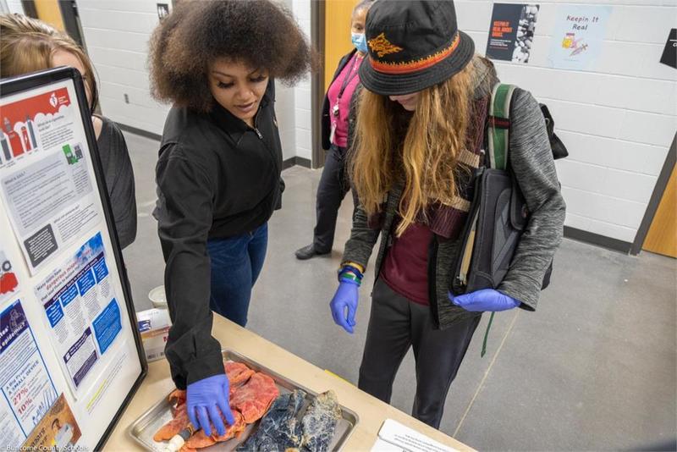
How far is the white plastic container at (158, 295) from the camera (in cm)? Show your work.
Edge pixels: (159, 285), (159, 308)
Actual span ~ 5.7 cm
Span in pixels = 308 - 285 = 23 px
Focal length ~ 420 px
Distance from the camera = focal length * actual span / span in pixels = 420 * 5.7 / 23 = 104.1 cm
